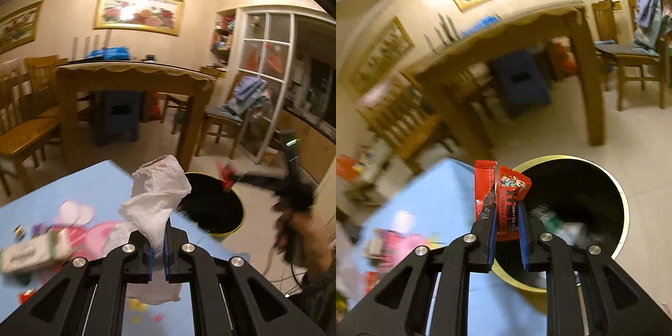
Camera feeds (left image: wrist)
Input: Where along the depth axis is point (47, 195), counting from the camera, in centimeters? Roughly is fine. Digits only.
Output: 28
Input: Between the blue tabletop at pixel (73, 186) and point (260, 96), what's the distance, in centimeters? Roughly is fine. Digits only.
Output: 152
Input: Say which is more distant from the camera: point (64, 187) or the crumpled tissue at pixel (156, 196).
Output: point (64, 187)
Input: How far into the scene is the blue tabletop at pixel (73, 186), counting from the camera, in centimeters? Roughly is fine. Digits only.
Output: 32
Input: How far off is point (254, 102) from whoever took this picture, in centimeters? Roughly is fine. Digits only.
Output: 121
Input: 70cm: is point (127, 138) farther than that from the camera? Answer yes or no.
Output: yes
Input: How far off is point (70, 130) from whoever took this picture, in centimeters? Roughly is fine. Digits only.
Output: 69
